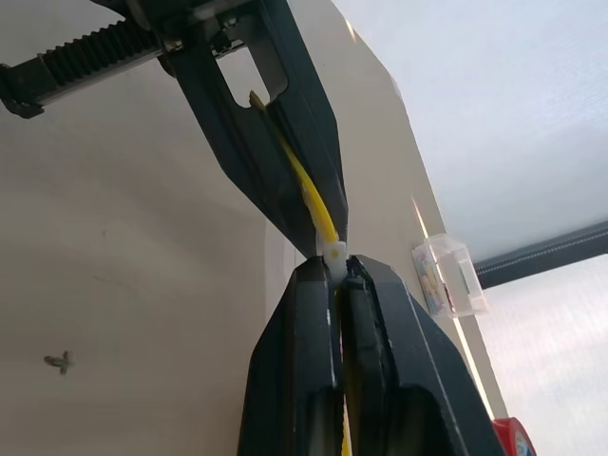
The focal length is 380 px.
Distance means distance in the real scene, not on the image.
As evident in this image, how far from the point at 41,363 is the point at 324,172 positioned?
104mm

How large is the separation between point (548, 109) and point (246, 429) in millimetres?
928

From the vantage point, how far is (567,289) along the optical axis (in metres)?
0.700

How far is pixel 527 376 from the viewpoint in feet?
2.240

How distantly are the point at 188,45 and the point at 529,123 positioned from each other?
2.882 feet

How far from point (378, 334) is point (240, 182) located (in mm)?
57

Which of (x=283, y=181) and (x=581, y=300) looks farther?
(x=581, y=300)

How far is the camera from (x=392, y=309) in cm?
6.7

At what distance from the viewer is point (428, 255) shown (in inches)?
17.34

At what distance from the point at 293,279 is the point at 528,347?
0.791 meters

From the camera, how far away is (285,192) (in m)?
0.102

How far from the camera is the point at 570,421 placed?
621 mm

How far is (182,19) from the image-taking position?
0.315ft

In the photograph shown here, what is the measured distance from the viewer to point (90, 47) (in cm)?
10.2

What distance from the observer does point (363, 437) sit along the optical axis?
60 millimetres

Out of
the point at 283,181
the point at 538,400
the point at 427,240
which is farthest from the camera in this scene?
the point at 538,400

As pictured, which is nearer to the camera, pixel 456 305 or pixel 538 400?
pixel 456 305

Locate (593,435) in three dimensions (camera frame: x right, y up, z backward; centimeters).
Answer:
(47.5, -33.3, -59.7)

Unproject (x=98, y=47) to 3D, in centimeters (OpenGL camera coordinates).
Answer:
(-5.5, 5.0, -10.2)

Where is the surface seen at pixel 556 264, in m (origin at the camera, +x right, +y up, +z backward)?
(0.505, -0.070, -0.723)

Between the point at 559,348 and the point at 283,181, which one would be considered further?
the point at 559,348

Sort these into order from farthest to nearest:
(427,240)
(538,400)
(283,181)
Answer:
(538,400)
(427,240)
(283,181)

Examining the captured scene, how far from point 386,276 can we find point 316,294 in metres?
0.016
